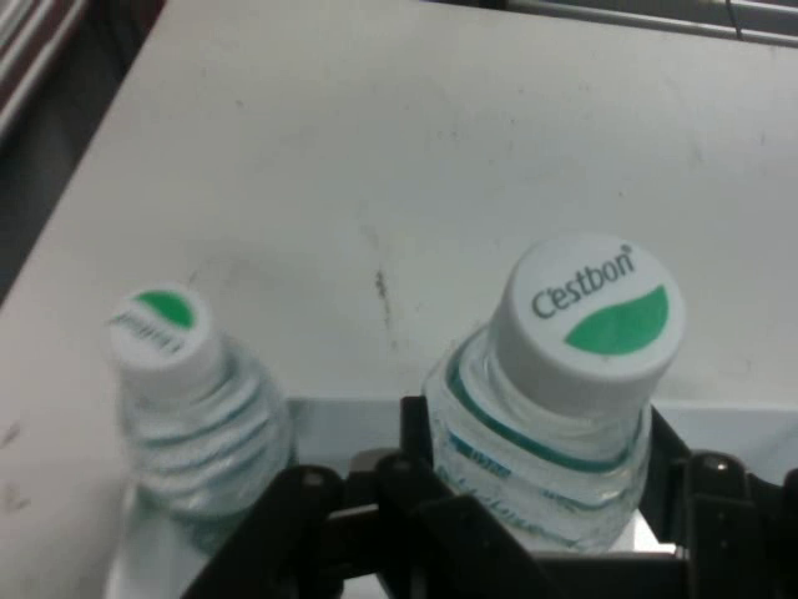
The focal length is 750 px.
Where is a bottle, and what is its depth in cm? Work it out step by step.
Position in the image: (203, 412)
Endpoints: (120, 419), (274, 384)
Apparent size = √((274 - 120)² + (419 - 384)²) = 158 px
True size ≈ 5.4 cm
Distance from the camera = focal length × true size / apparent size = 750 × 5.4 / 158 = 25.6 cm
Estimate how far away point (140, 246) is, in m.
0.474
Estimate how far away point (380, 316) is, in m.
0.448
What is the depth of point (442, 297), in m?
0.455
